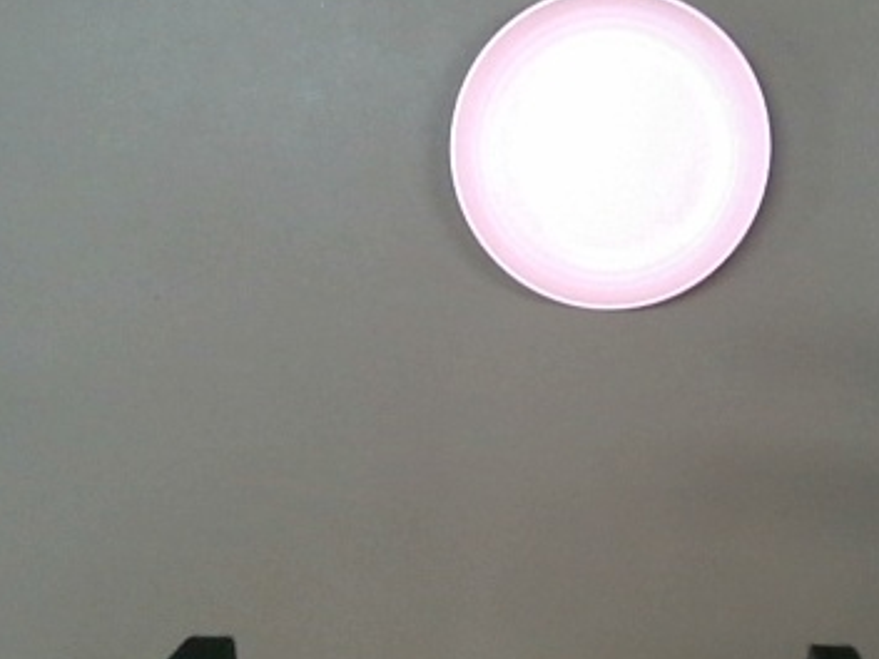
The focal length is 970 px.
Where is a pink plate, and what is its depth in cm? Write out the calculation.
Pixel: (611, 115)
Edge pixels: (497, 260), (724, 33)
Span in the image = √((724 − 497)² + (260 − 33)²) = 321 px
Real span ≈ 19.8 cm
Depth = focal length × real span ÷ span in the image = 970 × 19.8 ÷ 321 = 59.8 cm
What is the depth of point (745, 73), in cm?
58.9
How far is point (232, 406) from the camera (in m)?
0.659
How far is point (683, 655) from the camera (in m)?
0.674
